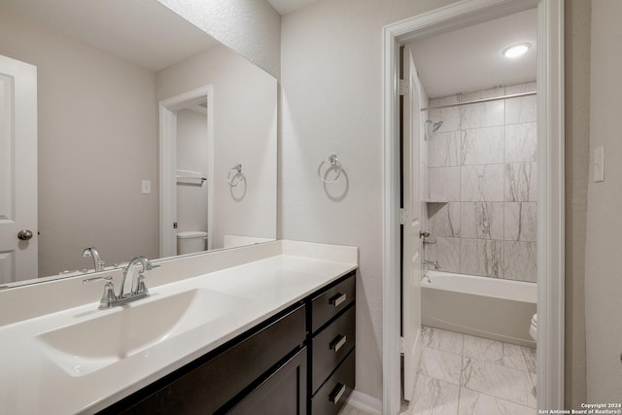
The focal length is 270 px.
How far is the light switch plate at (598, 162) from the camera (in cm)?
98.6
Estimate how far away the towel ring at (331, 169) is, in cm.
160.0
